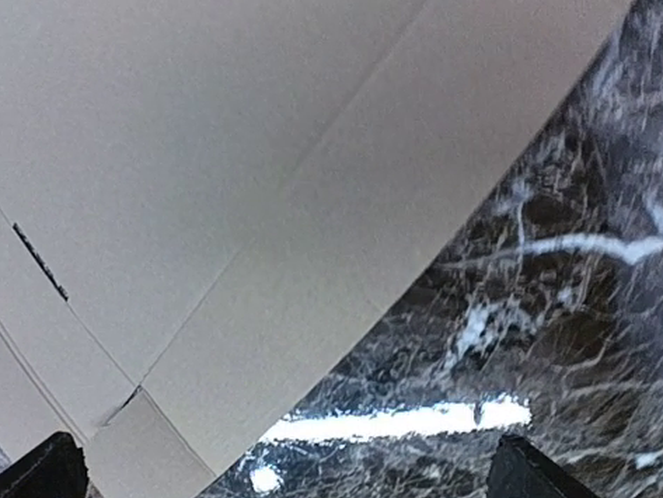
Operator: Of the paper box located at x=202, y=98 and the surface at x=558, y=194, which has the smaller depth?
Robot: surface at x=558, y=194
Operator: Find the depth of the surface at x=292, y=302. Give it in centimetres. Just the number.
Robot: 18.8
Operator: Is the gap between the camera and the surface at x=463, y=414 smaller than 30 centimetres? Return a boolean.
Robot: True
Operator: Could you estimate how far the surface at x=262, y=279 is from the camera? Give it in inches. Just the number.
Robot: 7.5
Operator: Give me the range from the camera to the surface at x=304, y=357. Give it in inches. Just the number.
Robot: 7.4
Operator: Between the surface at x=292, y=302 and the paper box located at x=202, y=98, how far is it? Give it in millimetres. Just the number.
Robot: 92
